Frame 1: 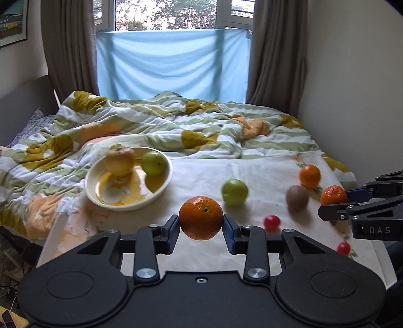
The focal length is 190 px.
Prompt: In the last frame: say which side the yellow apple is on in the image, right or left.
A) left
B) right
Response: A)

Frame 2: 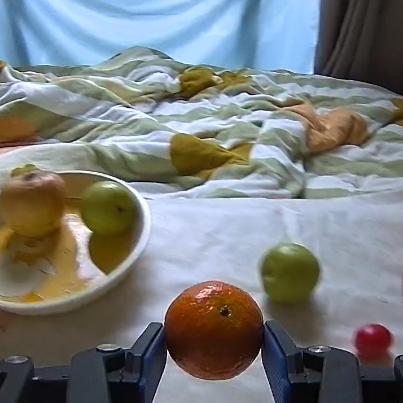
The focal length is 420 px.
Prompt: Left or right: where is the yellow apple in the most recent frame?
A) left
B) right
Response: A)

